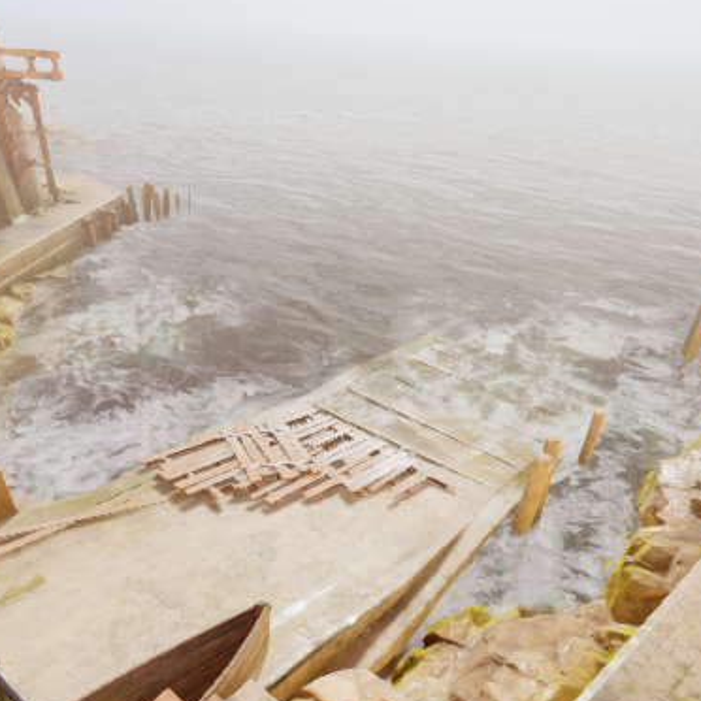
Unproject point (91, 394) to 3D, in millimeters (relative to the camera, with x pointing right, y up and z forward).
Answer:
(-7899, -1427, 18640)

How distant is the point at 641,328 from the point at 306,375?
1507 cm

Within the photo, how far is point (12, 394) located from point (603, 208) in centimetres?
4149

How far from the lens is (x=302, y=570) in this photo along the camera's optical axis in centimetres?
1071

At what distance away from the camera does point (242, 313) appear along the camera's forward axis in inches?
996

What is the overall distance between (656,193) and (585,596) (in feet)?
156

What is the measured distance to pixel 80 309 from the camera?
82.8 ft

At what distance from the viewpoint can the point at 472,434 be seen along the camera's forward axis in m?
16.5

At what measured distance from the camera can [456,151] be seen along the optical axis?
2554 inches

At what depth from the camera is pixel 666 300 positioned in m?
29.0

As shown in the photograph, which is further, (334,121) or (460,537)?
(334,121)

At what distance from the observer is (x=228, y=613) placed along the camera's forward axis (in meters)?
9.43

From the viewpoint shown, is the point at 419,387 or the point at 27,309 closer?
the point at 419,387

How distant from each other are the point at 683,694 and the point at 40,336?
71.0ft

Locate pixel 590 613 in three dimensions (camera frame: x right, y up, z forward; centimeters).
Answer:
(446, -489, 1069)

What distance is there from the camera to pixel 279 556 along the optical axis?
35.9 feet

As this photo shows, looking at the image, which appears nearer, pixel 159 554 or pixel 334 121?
pixel 159 554

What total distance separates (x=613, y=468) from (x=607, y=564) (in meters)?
4.50

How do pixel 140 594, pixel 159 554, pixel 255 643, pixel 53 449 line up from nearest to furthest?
pixel 255 643, pixel 140 594, pixel 159 554, pixel 53 449

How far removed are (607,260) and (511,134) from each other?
50108 mm

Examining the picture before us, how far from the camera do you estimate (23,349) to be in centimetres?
2031

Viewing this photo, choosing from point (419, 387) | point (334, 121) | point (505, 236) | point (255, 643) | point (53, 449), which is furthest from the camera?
point (334, 121)

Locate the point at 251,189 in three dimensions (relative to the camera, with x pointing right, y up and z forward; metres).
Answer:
(-7.16, 11.60, 45.47)
